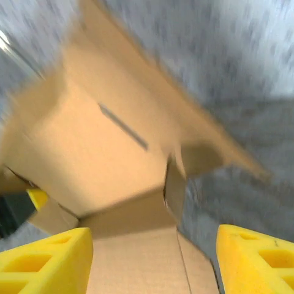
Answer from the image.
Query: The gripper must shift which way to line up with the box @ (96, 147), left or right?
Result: left
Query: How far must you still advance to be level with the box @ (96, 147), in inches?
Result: 6.3 inches
